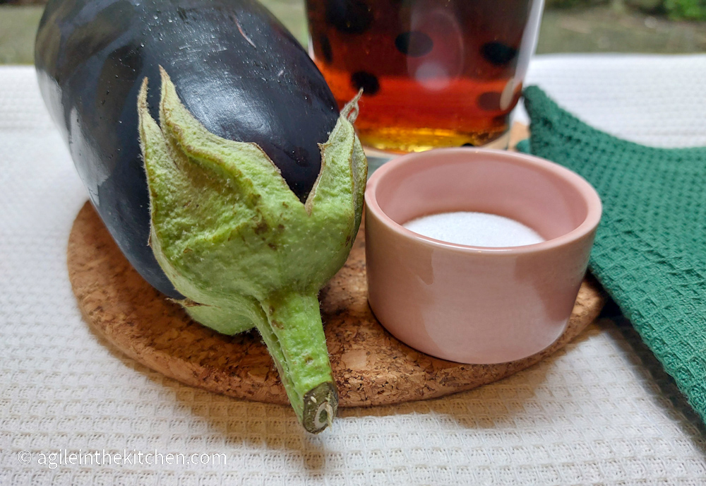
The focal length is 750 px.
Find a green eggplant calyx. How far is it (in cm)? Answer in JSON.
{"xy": [253, 237], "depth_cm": 19.3}
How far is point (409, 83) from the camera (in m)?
0.290
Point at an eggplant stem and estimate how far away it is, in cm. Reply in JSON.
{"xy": [301, 357], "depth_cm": 19.5}
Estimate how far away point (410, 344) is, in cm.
23.6
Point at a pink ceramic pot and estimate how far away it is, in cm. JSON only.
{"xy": [477, 275], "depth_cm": 21.0}
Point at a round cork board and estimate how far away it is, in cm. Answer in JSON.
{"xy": [246, 351], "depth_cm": 23.3}
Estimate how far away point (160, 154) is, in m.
0.198
